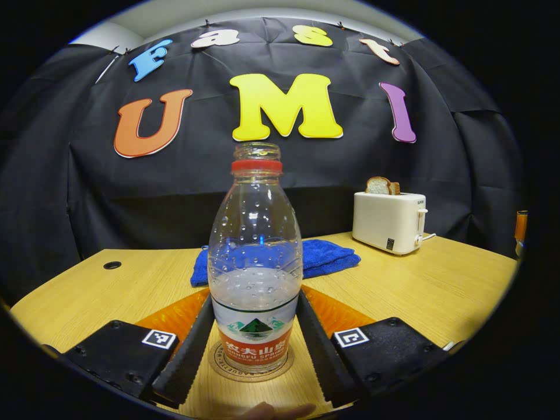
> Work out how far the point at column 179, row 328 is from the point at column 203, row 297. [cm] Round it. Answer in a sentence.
The distance of the point at column 179, row 328 from the point at column 203, row 297 is about 4 centimeters.
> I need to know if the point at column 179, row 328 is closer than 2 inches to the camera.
no
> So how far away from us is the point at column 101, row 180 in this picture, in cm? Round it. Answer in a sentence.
The camera sees the point at column 101, row 180 at a depth of 39 centimeters.
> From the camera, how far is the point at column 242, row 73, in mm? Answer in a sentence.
The distance between the lens and the point at column 242, row 73 is 443 millimeters.
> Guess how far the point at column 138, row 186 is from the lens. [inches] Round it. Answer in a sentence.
The point at column 138, row 186 appears at a camera distance of 17 inches.
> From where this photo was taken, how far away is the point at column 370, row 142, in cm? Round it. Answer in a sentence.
Looking through the camera, the point at column 370, row 142 is about 55 centimeters away.
